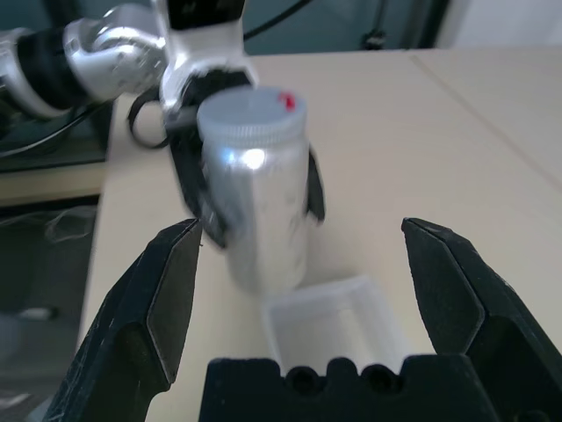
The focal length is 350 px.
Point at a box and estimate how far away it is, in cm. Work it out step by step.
Location: (329, 330)
Endpoints: (271, 343), (394, 320)
Span in the image = √((394 - 271)² + (343 - 320)²) = 125 px
Real span ≈ 11.1 cm
Depth = focal length · real span / span in the image = 350 · 11.1 / 125 = 31.1 cm
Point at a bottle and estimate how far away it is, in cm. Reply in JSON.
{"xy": [255, 192], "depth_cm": 16.7}
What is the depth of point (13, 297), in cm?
111.2
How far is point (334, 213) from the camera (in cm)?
41.1
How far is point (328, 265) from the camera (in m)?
0.359
